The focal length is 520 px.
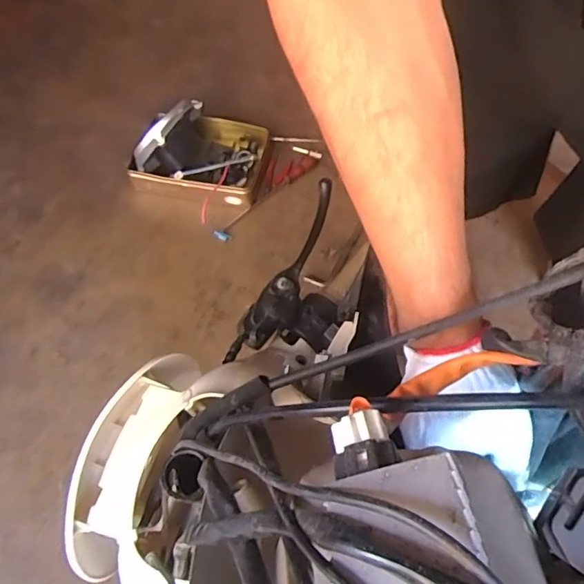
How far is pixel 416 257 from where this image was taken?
31.0 centimetres

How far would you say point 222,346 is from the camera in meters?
1.075

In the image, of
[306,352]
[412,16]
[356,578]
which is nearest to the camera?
[356,578]

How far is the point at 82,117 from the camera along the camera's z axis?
154.7 centimetres

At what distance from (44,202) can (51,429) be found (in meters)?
0.614

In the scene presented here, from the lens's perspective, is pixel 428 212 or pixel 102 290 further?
pixel 102 290

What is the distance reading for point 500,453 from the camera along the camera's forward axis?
1.094 feet

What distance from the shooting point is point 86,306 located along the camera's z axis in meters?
1.128

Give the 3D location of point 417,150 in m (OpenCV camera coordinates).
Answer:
(0.069, -0.077, 0.287)

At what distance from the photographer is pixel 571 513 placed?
18.7 centimetres

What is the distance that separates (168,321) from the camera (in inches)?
43.48

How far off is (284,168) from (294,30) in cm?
107.8

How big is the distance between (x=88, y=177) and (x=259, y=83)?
21.71 inches

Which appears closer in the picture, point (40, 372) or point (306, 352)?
point (306, 352)

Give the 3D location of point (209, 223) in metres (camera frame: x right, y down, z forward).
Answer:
(-0.192, -0.160, 1.218)

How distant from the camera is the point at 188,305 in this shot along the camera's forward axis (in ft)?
3.687

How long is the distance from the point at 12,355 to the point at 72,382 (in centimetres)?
14.4

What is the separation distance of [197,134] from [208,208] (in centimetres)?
26.5

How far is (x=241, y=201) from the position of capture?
1.245 meters

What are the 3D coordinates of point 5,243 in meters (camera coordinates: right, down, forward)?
(-0.675, -0.115, 1.232)

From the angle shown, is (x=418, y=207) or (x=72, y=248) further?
(x=72, y=248)

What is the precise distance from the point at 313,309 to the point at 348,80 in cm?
32.1

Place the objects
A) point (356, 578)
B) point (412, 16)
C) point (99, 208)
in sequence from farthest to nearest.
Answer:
point (99, 208) → point (412, 16) → point (356, 578)
